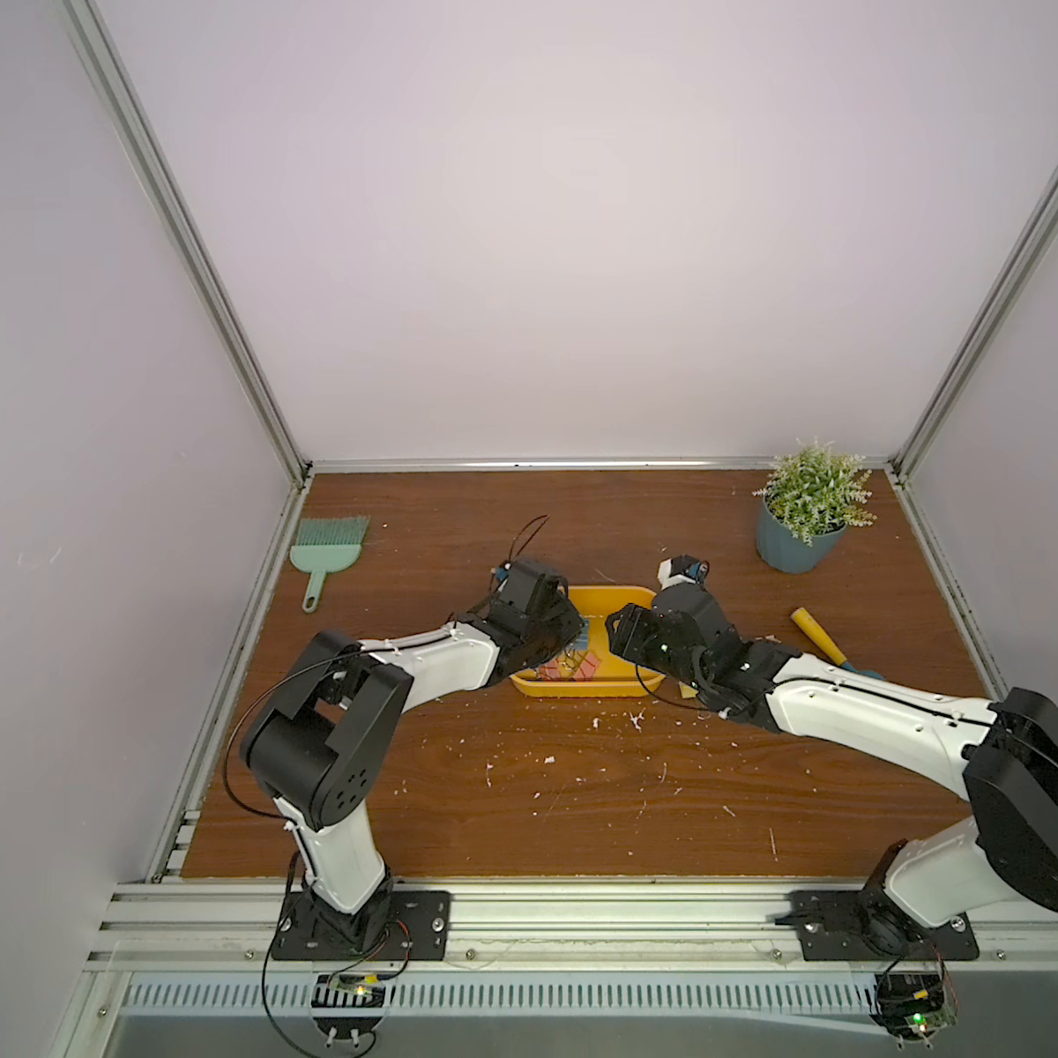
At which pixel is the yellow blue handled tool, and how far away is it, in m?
(801, 617), 0.997 m
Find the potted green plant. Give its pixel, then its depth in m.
(811, 495), 0.957 m
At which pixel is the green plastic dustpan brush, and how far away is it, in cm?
(324, 545), 112.2 cm
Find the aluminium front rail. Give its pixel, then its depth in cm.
(615, 920), 76.2 cm
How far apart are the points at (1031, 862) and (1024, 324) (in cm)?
83.7
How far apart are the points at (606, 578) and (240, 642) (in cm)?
61.6
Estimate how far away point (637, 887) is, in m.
0.78
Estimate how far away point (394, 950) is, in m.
0.73
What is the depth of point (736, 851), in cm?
80.3
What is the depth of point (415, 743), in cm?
89.5
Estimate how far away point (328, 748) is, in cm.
48.9
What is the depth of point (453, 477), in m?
1.24
